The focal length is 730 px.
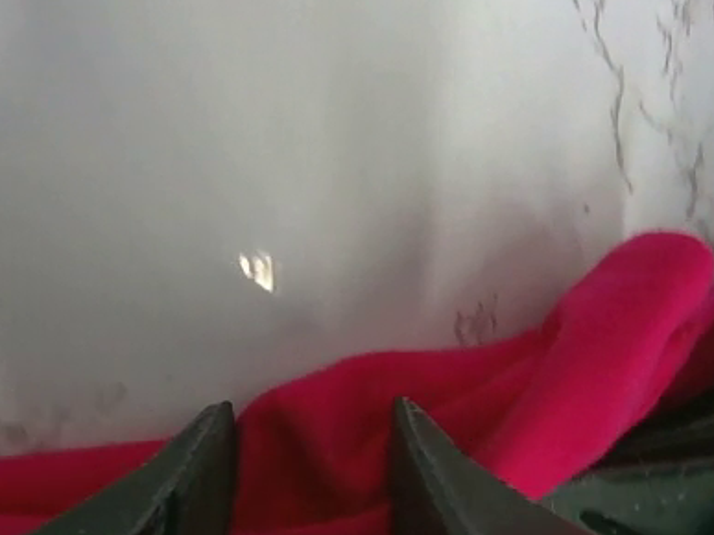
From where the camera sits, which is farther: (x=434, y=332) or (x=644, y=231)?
(x=644, y=231)

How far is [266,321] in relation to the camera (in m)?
0.152

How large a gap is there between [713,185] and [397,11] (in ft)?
0.340

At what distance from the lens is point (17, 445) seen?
13.5 centimetres

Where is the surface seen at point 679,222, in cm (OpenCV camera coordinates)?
(8.5, -1.2, 19.6)

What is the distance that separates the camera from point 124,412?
0.143 meters

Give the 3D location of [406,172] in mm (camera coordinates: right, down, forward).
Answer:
(10, -20, 158)

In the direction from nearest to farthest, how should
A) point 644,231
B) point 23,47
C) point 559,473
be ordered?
1. point 23,47
2. point 559,473
3. point 644,231

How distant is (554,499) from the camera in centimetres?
16.3

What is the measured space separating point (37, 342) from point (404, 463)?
7.2 cm

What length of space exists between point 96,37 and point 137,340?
0.056 meters

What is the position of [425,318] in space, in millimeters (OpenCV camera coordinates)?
(16, 12, 169)

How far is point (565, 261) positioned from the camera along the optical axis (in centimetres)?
18.3

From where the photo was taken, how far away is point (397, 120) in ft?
0.506

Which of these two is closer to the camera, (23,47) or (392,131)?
(23,47)

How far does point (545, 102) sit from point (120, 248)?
0.325 ft

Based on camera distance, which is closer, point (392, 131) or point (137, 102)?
point (137, 102)

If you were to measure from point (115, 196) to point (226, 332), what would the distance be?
3.6 cm

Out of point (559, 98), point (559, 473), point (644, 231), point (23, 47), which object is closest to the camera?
point (23, 47)

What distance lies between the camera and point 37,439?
0.137 meters

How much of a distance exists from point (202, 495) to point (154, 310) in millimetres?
51

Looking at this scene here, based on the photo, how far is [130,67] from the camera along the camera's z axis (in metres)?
0.129

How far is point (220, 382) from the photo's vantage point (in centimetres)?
15.1
